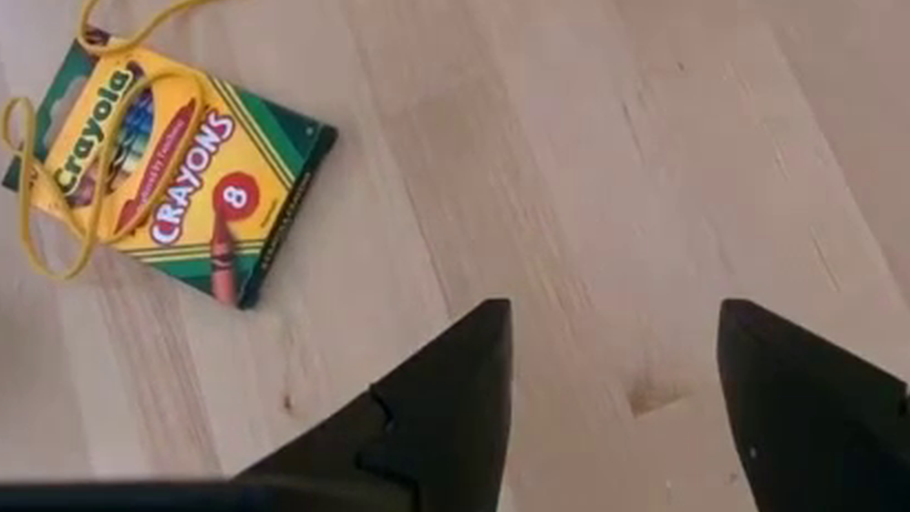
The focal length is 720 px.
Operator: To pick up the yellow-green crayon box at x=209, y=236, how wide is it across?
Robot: Roughly 7 centimetres.
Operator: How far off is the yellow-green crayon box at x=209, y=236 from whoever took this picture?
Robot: Roughly 25 centimetres.
